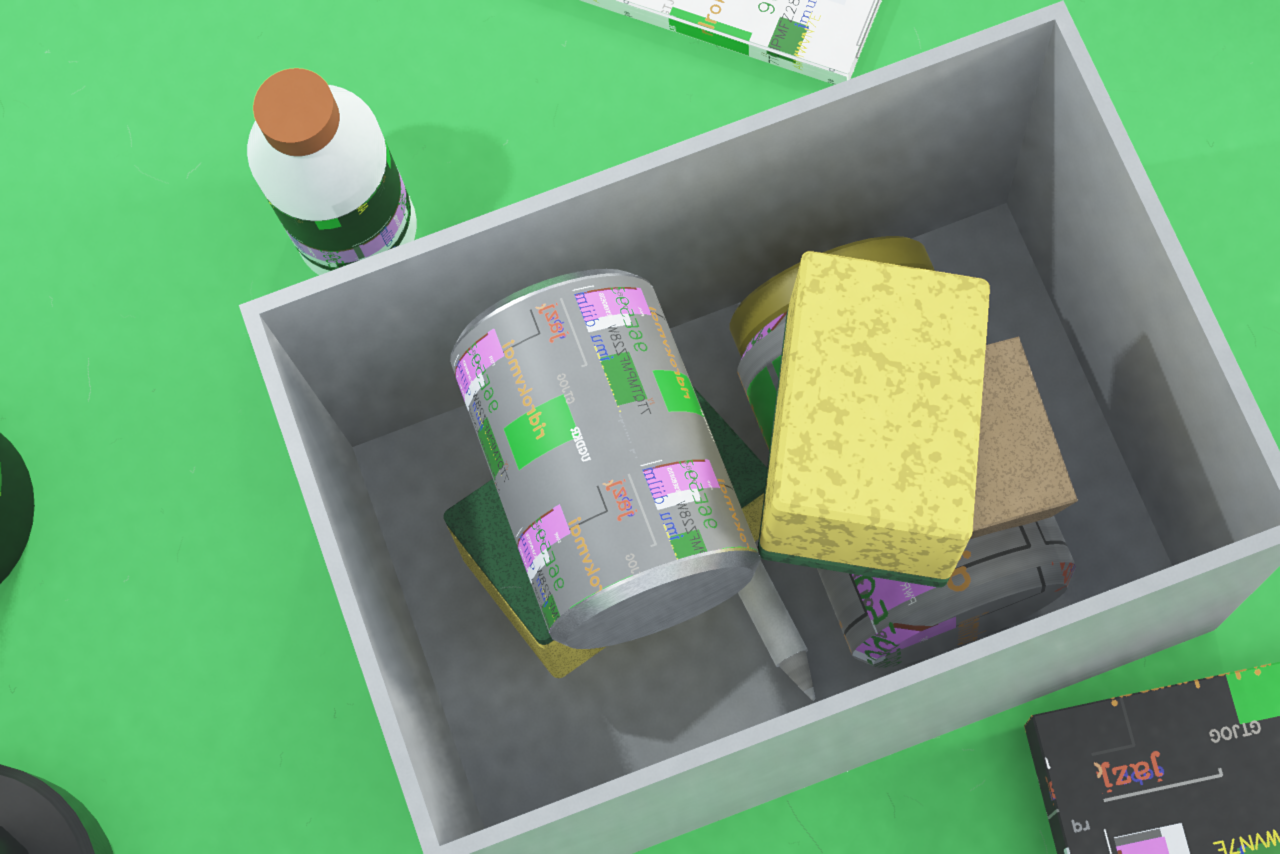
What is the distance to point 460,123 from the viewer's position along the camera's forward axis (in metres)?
0.934

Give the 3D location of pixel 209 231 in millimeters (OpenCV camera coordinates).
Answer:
(-183, -83, 927)

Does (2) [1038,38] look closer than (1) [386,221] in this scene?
Yes

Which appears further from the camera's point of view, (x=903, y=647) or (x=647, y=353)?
(x=903, y=647)

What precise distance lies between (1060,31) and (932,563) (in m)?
0.190

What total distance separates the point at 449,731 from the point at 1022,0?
39.4 cm

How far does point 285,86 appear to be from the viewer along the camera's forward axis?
80.7 centimetres

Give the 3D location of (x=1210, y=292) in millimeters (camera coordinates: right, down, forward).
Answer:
(234, -55, 892)

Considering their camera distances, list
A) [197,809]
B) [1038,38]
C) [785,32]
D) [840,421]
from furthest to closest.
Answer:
1. [785,32]
2. [197,809]
3. [1038,38]
4. [840,421]

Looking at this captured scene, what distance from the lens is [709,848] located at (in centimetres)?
84.2

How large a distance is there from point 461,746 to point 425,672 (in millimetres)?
35

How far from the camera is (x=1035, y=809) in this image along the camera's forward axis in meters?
0.838

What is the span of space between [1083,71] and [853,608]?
0.685ft

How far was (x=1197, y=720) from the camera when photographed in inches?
32.10

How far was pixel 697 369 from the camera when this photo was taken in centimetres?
89.3

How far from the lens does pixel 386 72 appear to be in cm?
94.2

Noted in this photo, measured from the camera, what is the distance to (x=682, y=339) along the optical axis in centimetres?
89.7
